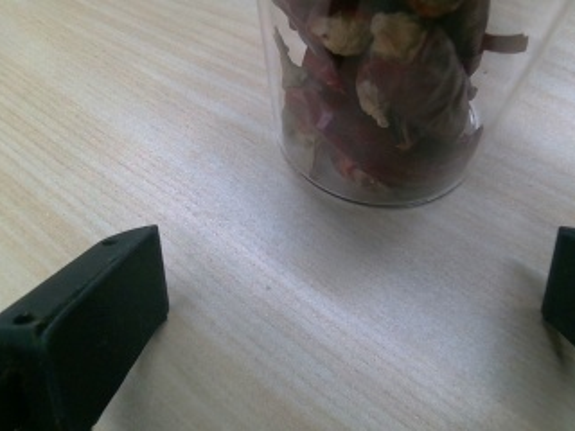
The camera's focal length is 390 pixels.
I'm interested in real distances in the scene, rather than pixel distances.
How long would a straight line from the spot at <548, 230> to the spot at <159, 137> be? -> About 117 mm apart.
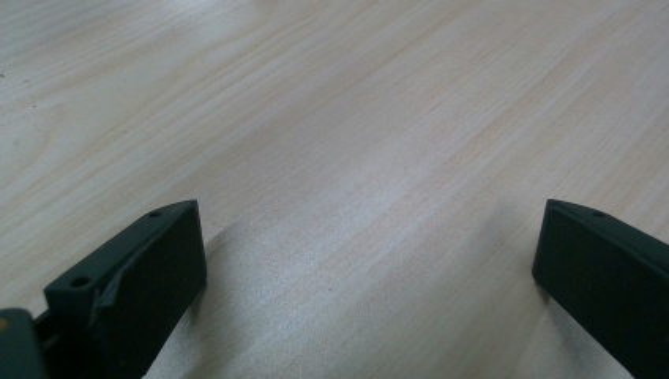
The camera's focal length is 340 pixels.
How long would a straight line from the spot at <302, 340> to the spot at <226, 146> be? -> About 69 mm apart.
